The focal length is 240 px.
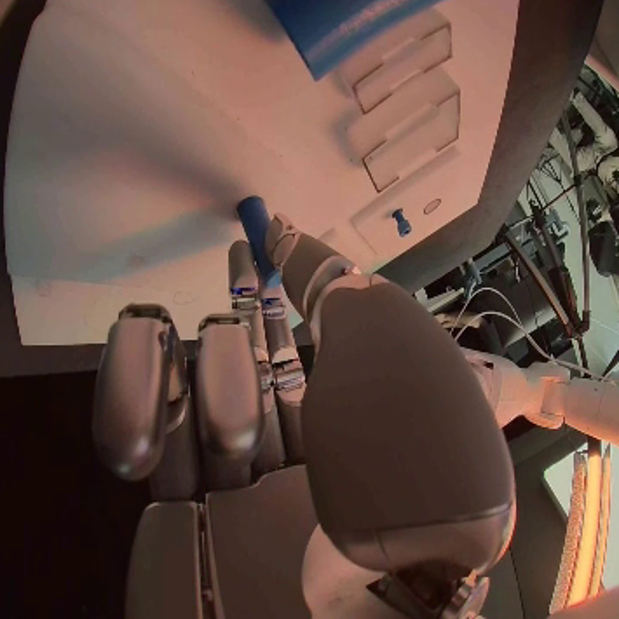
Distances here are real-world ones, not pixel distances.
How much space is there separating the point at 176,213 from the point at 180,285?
69 mm

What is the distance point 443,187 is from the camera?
0.694 feet

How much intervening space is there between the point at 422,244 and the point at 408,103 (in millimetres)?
284

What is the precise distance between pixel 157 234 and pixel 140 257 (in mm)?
20

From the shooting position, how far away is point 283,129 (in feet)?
0.364

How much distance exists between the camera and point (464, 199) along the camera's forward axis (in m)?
0.257

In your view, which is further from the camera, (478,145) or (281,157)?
(478,145)

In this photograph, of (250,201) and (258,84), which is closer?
(258,84)

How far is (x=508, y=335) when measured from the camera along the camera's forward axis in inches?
46.08

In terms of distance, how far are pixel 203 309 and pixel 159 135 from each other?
16.3cm

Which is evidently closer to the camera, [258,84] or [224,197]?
[258,84]

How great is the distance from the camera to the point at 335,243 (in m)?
0.230

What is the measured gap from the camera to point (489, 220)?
0.386 meters

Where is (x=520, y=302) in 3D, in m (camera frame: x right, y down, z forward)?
(1.326, -0.055, 1.107)

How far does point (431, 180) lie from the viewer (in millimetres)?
190

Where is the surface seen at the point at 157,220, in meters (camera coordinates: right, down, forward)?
(-0.089, -0.042, 0.118)

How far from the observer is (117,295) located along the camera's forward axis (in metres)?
0.145

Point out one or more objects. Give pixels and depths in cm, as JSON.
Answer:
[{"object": "small blue peg", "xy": [253, 225], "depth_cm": 13.1}]
